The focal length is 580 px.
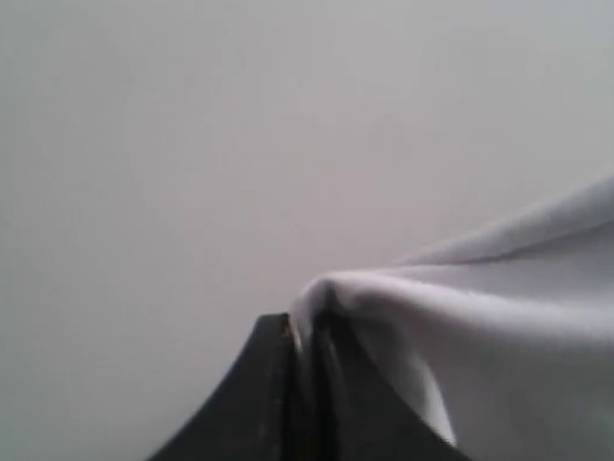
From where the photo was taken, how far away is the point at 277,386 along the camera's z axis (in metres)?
0.09

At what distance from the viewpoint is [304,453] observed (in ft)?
0.35

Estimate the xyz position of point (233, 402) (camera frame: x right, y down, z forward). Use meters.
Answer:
(-0.010, 0.024, 0.083)

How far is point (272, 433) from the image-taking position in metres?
0.08

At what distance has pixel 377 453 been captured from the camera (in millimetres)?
71

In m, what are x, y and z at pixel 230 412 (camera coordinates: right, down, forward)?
(-0.010, 0.024, 0.080)

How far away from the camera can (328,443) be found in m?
0.07

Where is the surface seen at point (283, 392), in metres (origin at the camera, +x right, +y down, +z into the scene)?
(-0.004, 0.024, 0.090)

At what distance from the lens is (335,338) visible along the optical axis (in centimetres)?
10.4

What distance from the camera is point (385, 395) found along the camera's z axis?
0.09 m

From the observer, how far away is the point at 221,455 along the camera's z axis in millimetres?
70

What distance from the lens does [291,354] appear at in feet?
0.33
